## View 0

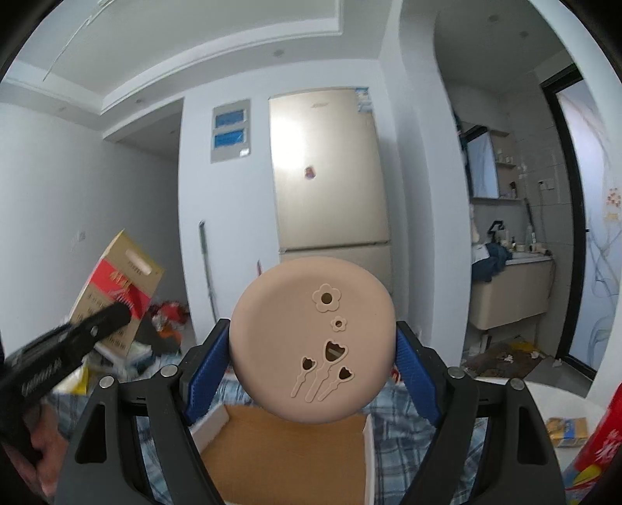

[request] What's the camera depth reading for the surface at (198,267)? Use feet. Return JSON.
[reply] {"estimate_ft": 5.6}
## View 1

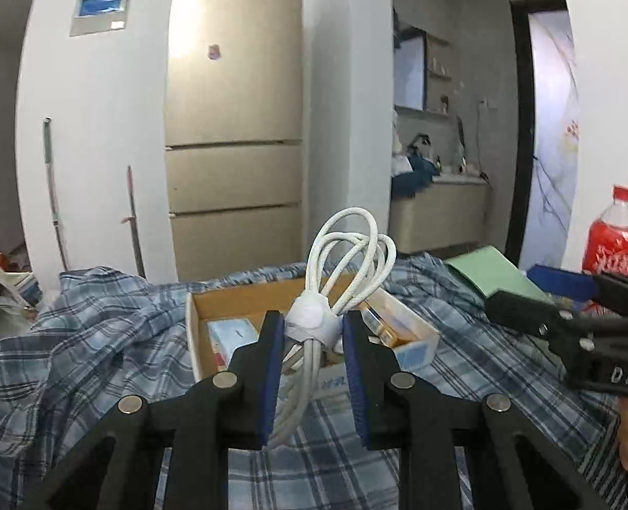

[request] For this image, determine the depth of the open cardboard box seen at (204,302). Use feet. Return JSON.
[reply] {"estimate_ft": 1.3}
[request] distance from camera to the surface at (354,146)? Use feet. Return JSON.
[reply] {"estimate_ft": 4.5}
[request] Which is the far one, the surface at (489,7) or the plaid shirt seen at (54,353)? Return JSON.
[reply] {"estimate": "surface at (489,7)"}
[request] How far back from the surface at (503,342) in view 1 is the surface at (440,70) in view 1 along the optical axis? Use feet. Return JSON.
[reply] {"estimate_ft": 5.0}
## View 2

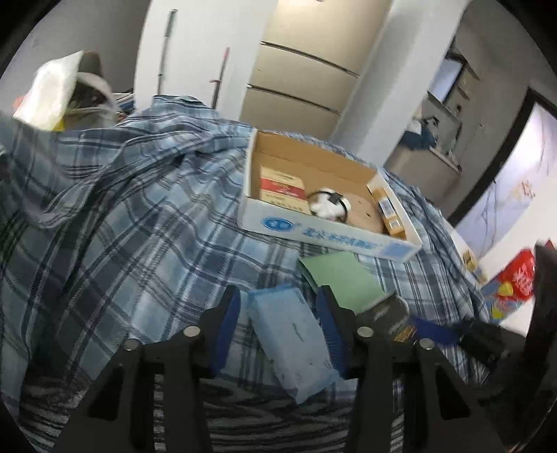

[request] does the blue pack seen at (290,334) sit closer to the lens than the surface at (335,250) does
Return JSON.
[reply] {"estimate": true}
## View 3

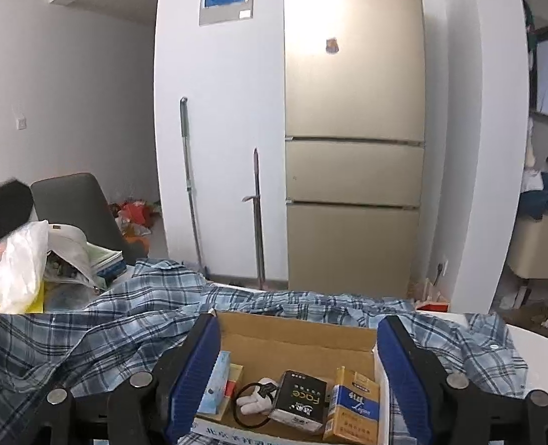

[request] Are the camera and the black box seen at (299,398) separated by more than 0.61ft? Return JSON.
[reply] {"estimate": true}
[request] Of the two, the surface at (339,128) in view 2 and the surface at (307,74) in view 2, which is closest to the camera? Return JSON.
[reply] {"estimate": "surface at (307,74) in view 2"}
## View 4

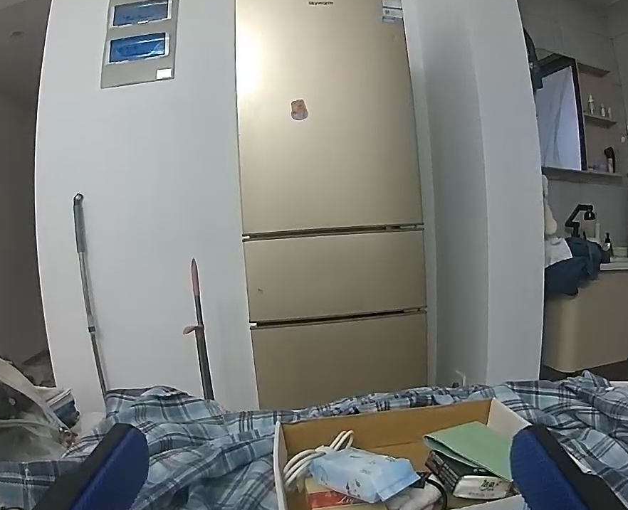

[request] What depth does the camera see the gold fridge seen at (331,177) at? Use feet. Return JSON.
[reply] {"estimate_ft": 4.0}
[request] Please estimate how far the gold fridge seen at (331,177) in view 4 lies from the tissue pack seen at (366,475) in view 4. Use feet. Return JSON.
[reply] {"estimate_ft": 3.3}
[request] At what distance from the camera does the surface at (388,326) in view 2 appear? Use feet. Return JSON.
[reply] {"estimate_ft": 0.4}
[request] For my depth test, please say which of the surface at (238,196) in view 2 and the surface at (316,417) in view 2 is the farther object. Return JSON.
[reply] {"estimate": "surface at (238,196) in view 2"}
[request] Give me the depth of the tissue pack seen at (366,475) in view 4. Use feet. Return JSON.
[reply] {"estimate_ft": 0.9}
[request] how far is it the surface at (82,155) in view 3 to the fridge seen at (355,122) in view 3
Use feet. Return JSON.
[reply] {"estimate_ft": 8.7}
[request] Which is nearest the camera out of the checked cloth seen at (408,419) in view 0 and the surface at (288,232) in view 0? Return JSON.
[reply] {"estimate": "checked cloth seen at (408,419) in view 0"}
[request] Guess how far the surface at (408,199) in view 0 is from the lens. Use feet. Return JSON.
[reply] {"estimate_ft": 4.8}
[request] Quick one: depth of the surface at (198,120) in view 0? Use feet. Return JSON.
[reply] {"estimate_ft": 5.2}
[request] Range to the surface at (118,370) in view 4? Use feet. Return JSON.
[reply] {"estimate_ft": 5.4}
